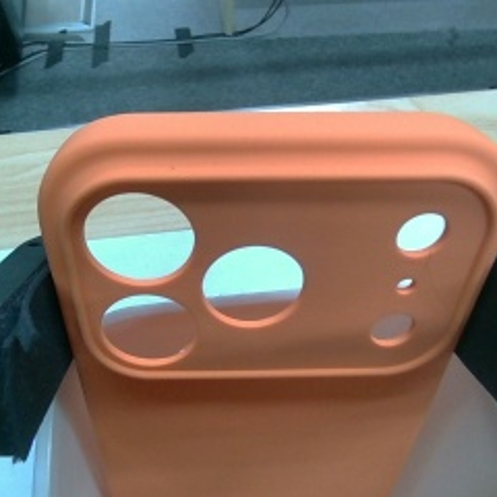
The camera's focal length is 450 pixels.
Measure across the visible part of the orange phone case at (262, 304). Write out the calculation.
Physical size: about 7.6 cm
Opposite edges: (61, 304), (473, 304)
Size in pixels = 473 - 61 = 412 px
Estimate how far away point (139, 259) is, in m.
0.222
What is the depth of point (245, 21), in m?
1.472
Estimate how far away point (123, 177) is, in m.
0.068
